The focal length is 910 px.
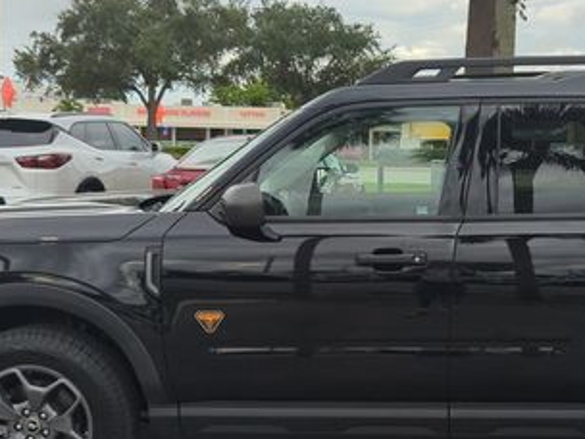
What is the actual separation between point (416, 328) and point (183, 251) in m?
0.97

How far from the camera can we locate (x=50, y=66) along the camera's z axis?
120 feet

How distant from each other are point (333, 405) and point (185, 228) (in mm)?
923

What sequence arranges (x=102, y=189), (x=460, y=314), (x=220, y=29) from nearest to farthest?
1. (x=460, y=314)
2. (x=102, y=189)
3. (x=220, y=29)

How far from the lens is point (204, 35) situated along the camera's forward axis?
32413 mm

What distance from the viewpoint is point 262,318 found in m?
3.60

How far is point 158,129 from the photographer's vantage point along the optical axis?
42.1m

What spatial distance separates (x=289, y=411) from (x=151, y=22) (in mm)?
31085

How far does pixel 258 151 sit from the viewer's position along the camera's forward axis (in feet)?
12.4

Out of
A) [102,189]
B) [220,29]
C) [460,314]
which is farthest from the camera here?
[220,29]

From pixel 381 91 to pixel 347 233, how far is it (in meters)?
0.63

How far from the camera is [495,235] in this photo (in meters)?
3.47

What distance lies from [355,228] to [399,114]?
521mm

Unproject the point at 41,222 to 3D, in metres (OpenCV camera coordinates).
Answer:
(-1.02, 0.02, 3.92)

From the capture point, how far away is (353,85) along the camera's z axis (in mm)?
3834

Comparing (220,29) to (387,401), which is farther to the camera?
(220,29)

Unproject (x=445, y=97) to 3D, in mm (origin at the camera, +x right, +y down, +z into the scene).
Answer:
(623, -499, 3690)

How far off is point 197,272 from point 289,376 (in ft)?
1.80

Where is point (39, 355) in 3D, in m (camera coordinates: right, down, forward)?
(-1.00, 0.54, 3.77)

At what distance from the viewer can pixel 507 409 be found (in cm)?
348

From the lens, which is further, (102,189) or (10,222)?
(102,189)

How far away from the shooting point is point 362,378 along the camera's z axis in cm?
356

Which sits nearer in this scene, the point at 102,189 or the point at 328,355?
the point at 328,355
